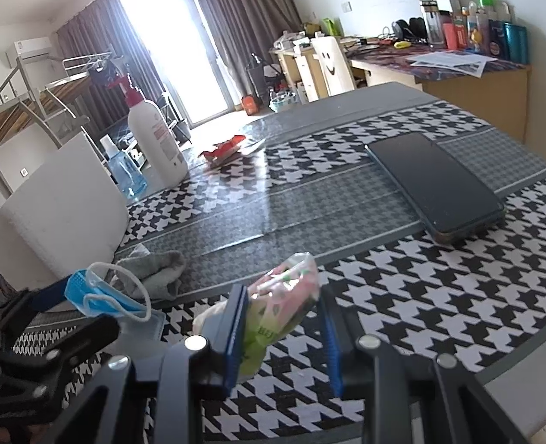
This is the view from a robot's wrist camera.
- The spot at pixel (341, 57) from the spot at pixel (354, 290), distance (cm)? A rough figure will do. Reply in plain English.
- In the real scene, the spot at pixel (341, 57) and the spot at pixel (354, 290) are separated by 96 centimetres, point to point.
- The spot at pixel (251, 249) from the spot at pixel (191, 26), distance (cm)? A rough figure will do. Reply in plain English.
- In the real scene, the spot at pixel (251, 249) and the spot at pixel (191, 26) are separated by 395 centimetres, point to point.
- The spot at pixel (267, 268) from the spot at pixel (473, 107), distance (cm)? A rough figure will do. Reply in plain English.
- In the real scene, the spot at pixel (267, 268) and the spot at pixel (473, 107) are separated by 71 centimetres, point to point.
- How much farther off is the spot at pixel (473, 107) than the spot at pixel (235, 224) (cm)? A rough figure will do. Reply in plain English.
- From the camera, the spot at pixel (473, 107) is more distant than the spot at pixel (235, 224) by 24 centimetres.
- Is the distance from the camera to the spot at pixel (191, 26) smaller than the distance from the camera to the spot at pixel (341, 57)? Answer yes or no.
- no
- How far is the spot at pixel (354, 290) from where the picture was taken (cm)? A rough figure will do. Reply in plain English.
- The photo places the spot at pixel (354, 290) at a depth of 17 centimetres.
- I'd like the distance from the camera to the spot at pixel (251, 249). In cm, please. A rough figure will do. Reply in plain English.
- Looking through the camera, the spot at pixel (251, 249) is about 23 centimetres away.
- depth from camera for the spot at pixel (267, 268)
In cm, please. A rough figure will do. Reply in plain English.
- The estimated depth of the spot at pixel (267, 268) from the camera is 21 centimetres.
